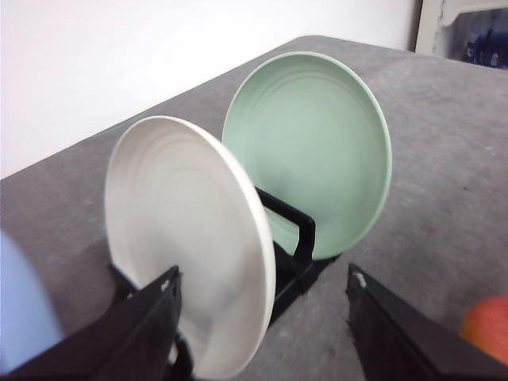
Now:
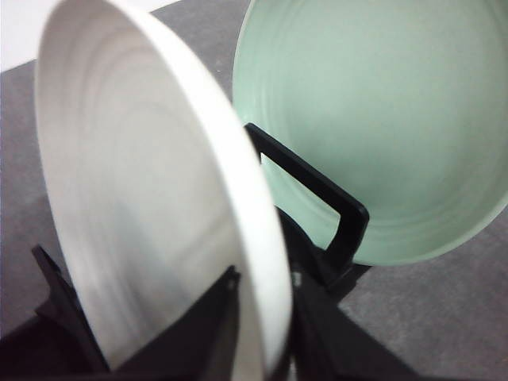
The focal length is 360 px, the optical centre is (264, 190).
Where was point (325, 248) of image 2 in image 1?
[293, 254]
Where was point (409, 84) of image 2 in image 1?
[329, 144]
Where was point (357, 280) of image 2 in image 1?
[318, 275]
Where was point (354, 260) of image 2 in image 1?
[312, 258]
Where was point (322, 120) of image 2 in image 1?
[283, 171]
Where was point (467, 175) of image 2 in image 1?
[367, 192]
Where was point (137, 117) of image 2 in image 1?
[174, 176]
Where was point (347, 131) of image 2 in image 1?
[299, 176]
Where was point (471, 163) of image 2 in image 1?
[368, 185]
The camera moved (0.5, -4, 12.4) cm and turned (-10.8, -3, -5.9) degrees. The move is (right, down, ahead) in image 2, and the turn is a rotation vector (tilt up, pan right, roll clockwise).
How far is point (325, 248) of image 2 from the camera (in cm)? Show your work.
In image 1: (293, 254)
Lens distortion: small
Corrected for the turn = (293, 254) rotated by (10.8, 3, 5.9) degrees = (308, 189)
Disparity in y = 189 - 248 = -59 px
Pixels from centre = 189 - 190 = -1 px
Depth = (focal length * move down - pixels from centre * move ahead) / disparity = (360 * (-4) - (-1) * 12.4) / (-59) = (-1440 - (-12.4)) / (-59) = -1427.6 / (-59) = 24.2 cm
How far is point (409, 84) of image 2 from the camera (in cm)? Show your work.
In image 1: (329, 144)
Lens distortion: small
Corrected for the turn = (329, 144) rotated by (10.8, 3, 5.9) degrees = (360, 80)
Disparity in x = 360 - 409 = -49 px
Pixels from centre = 360 - 264 = 96 px
Depth = (focal length * move right - pixels from centre * move ahead) / disparity = (360 * 0.5 - 96 * 12.4) / (-49) = (180 - 1190.4) / (-49) = -1010.4 / (-49) = 20.6 cm
